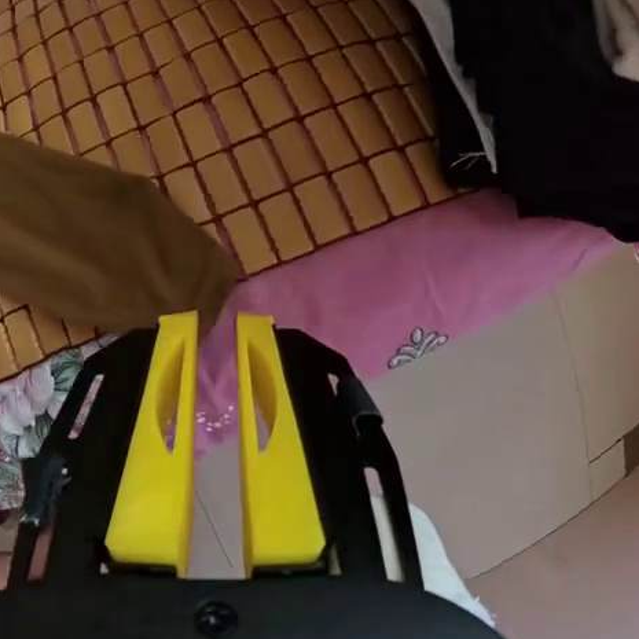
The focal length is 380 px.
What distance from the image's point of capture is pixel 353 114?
27.2 centimetres

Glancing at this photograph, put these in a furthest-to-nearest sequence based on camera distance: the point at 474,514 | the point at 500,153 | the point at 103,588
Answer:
the point at 474,514
the point at 500,153
the point at 103,588

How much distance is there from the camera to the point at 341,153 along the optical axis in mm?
272

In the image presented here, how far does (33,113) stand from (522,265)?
17.23 inches

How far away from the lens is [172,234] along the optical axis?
26.1cm

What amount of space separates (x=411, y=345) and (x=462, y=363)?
0.762 metres

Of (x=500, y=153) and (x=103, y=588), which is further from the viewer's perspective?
(x=500, y=153)

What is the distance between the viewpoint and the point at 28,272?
247mm

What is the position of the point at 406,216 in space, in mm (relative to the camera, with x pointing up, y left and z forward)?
(74, -65, 278)

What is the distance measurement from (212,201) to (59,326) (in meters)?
0.157

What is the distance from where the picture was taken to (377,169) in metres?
0.274

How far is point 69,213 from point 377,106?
10.11 inches

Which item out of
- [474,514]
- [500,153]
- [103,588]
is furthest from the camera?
[474,514]

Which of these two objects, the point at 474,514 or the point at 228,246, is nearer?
the point at 228,246

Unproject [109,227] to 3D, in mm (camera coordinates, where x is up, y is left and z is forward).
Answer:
(72, 157, 255)

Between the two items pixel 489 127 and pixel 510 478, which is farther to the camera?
pixel 510 478

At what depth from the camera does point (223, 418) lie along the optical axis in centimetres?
28.9

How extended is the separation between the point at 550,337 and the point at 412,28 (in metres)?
1.001

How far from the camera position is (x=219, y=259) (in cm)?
26.4

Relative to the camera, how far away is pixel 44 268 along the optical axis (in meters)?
0.249

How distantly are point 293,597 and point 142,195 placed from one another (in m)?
0.279

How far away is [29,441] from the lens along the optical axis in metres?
0.256

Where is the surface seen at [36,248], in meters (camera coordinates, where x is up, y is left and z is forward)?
(0.060, 0.224, 0.247)
